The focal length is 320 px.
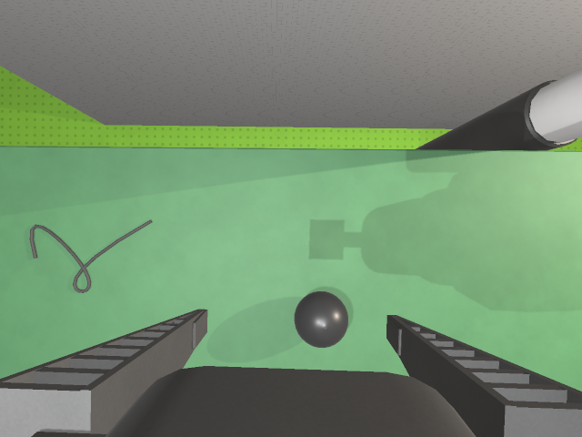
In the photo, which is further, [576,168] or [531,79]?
[531,79]

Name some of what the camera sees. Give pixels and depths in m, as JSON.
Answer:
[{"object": "ball", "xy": [321, 319], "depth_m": 0.363}]

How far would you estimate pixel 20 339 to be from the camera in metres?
0.409

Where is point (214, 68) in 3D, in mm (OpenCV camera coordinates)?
(-196, -382, 816)

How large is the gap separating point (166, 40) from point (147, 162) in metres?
0.418

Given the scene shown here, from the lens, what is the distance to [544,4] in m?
0.576

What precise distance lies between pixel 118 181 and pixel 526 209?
1.813 feet

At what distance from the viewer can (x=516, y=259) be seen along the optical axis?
44.2cm

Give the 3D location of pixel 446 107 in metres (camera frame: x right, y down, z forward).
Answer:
(0.537, -0.381, 1.102)

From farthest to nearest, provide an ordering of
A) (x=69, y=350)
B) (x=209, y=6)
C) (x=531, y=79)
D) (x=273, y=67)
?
(x=531, y=79) > (x=273, y=67) > (x=209, y=6) > (x=69, y=350)

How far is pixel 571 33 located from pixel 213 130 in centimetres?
110.7

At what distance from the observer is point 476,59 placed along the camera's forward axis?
2.538 feet

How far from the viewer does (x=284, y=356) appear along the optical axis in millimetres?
425

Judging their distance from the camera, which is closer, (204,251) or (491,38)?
(204,251)

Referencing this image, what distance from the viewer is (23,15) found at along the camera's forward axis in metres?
0.603

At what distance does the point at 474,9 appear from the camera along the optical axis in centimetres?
59.0

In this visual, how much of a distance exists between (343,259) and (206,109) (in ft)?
2.911

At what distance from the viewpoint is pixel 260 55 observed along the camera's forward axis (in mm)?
750
